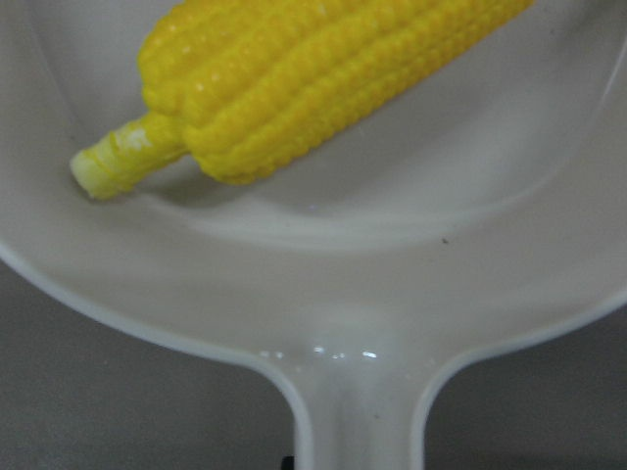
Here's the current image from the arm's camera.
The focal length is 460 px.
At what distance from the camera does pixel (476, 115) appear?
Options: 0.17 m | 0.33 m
0.17 m
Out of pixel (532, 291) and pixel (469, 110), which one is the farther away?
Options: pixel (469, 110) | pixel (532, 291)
pixel (469, 110)
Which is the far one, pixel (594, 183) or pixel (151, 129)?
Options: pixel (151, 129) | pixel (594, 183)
pixel (594, 183)
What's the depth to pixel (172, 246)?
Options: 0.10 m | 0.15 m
0.15 m
